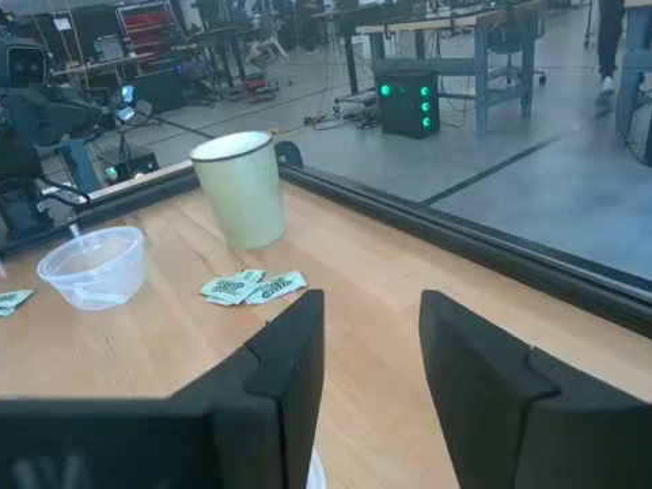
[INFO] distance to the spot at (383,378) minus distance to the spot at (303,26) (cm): -388.2
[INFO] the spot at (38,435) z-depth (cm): 3.4
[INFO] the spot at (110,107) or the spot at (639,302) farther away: spot at (110,107)
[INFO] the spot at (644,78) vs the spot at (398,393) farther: spot at (644,78)
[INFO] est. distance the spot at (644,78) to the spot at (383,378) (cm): 329.9
